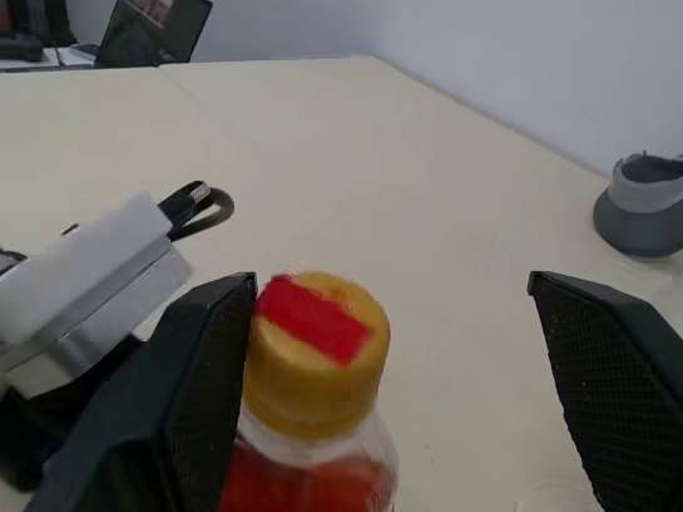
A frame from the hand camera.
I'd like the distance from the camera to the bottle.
about 10.3 cm
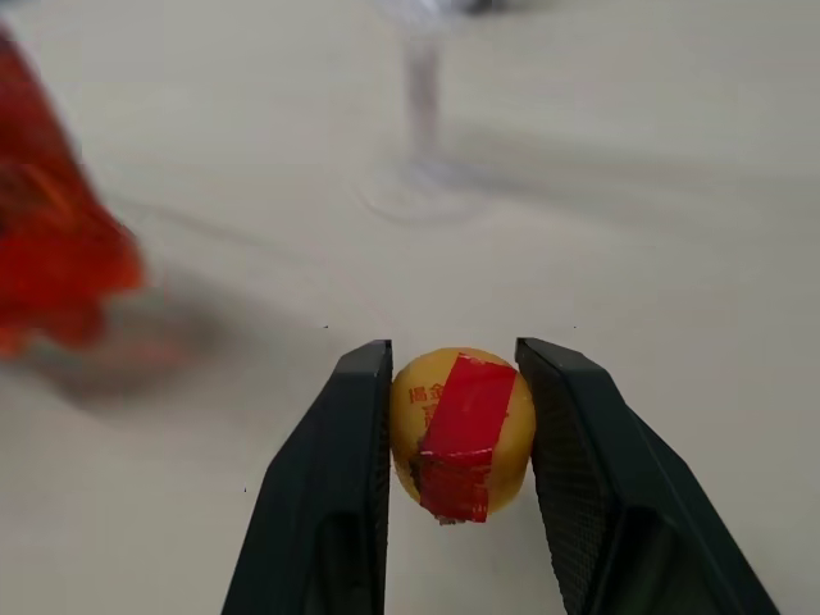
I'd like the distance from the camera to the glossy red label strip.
about 7.8 cm
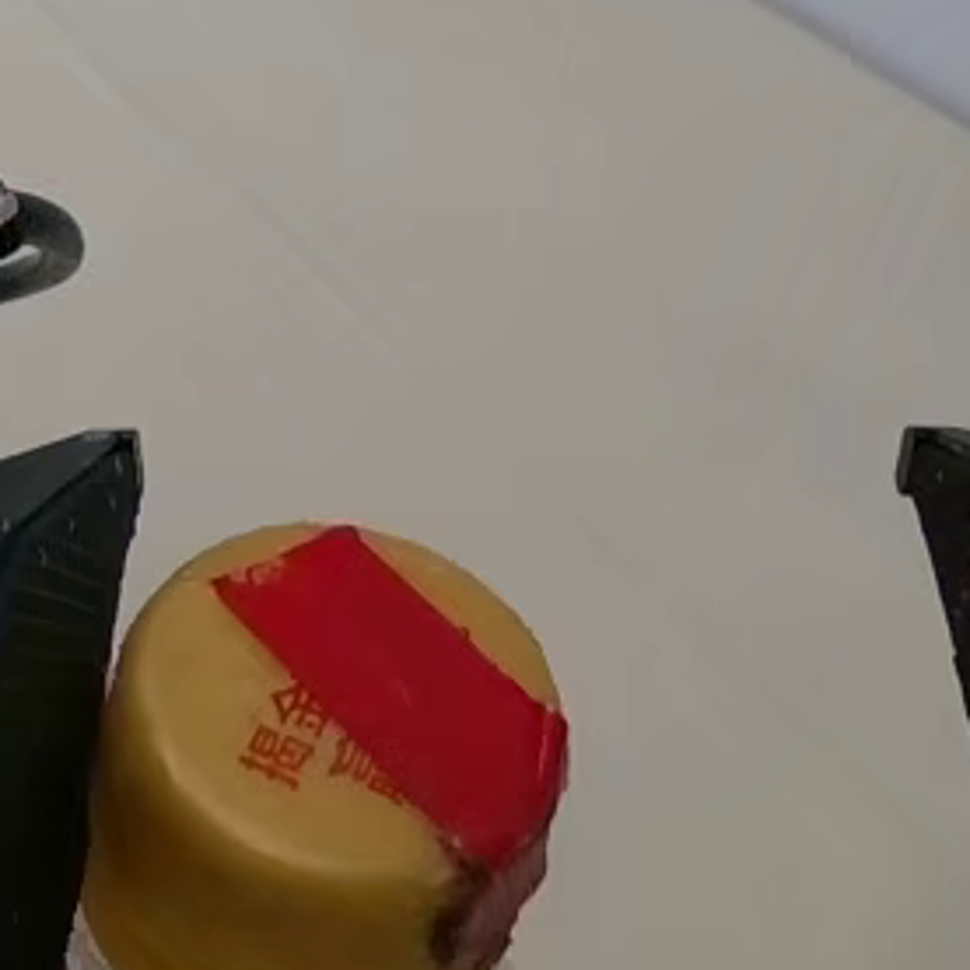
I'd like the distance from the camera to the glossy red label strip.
about 8.7 cm
